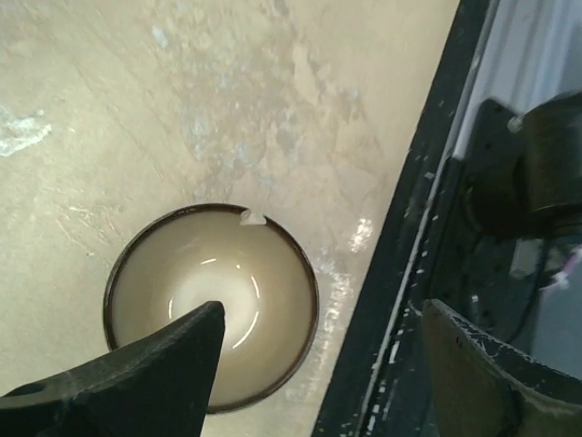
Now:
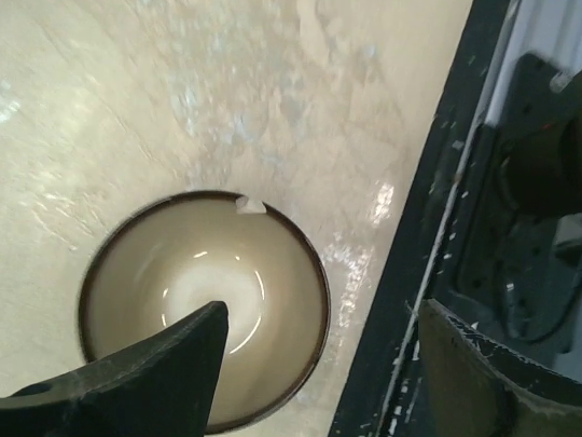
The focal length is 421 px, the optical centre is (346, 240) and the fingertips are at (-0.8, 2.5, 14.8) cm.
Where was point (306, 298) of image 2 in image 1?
[298, 301]
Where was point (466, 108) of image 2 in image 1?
[436, 144]
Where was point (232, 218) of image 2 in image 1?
[235, 229]
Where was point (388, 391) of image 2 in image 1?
[367, 393]
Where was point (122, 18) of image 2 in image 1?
[143, 60]
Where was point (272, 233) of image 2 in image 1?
[270, 243]
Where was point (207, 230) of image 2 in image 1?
[214, 239]
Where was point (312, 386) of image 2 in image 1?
[299, 384]
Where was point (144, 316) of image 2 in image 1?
[154, 318]
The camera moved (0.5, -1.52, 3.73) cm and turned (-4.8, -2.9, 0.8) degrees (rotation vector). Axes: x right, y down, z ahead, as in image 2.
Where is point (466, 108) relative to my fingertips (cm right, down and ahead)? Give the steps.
Same point in image 1: (436, 144)
Lens distortion: small
Corrected for the turn = (436, 144) rotated by (4.8, 2.9, -0.8) degrees = (459, 103)
Disparity in x = 459 - 466 = -7 px, too small to triangulate
Depth ≈ 32.2 cm
Right of the camera = (x - centre x) × depth / focal length = (466 - 346) × 32.2 / 421 = 9.2 cm
Down from the camera = (y - centre y) × depth / focal length = (108 - 240) × 32.2 / 421 = -10.1 cm
From the fingertips = (right, down, depth) - fingertips = (9.2, -10.1, 32.2) - (-0.8, 2.5, 14.8) = (10.0, -12.6, 17.4) cm
Between the fingers? no
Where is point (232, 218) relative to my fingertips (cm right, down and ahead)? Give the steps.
Same point in image 1: (235, 229)
Lens distortion: small
Corrected for the turn = (235, 229) rotated by (4.8, 2.9, -0.8) degrees = (257, 195)
Disparity in x = 257 - 232 = 25 px
Pixels from centre = 257 - 346 = -89 px
Depth = (focal length × move right - pixels from centre × move ahead) / disparity = (421 × 0.5 - (-89) × 3.73) / 25 = (210.5 - (-331.97)) / 25 = 542.47 / 25 = 21.7 cm
Right of the camera = (x - centre x) × depth / focal length = (232 - 346) × 21.7 / 421 = -5.9 cm
Down from the camera = (y - centre y) × depth / focal length = (218 - 240) × 21.7 / 421 = -1.1 cm
From the fingertips = (right, down, depth) - fingertips = (-5.9, -1.1, 21.7) - (-0.8, 2.5, 14.8) = (-5.1, -3.6, 6.9) cm
Between the fingers? no
